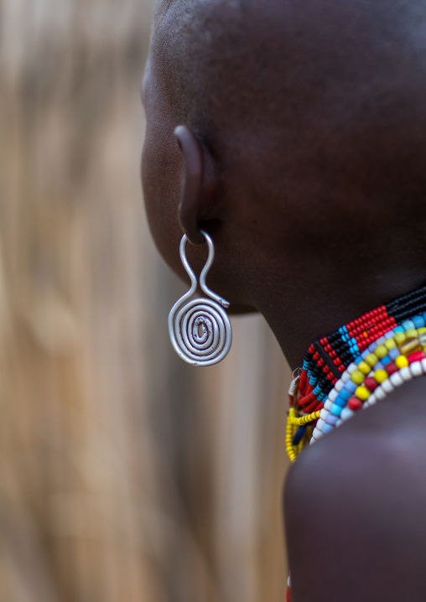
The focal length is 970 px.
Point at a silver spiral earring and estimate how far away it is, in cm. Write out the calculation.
Location: (200, 318)
Endpoints: (202, 230), (202, 365)
Apparent size = 365 - 230 = 135 px
Actual size ≈ 7.3 cm
Depth = focal length · actual size / apparent size = 970 · 7.3 / 135 = 52.5 cm
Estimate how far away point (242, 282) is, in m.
0.533
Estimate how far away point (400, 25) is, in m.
0.458
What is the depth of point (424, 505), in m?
0.417
